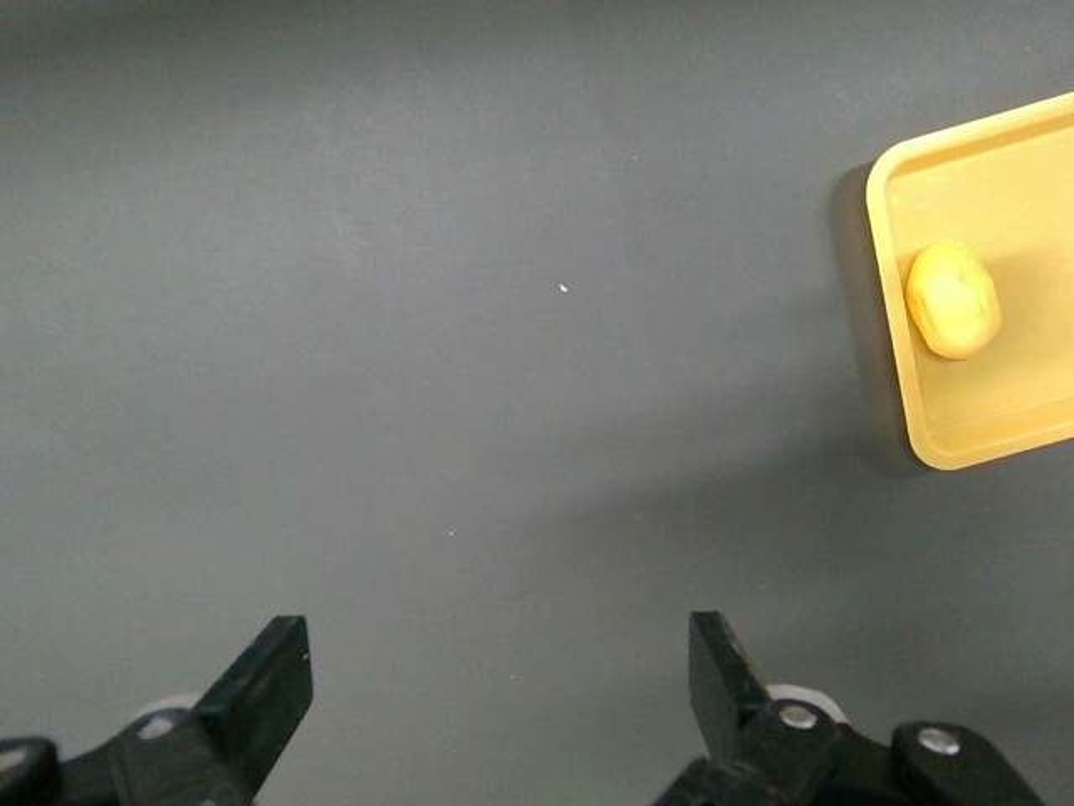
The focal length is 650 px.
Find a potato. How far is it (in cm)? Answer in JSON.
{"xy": [950, 299], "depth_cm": 47.5}
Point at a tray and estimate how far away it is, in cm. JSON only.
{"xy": [1022, 185], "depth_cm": 51.4}
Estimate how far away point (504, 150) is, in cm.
50.2
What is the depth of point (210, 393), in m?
0.529
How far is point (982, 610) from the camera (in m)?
0.581
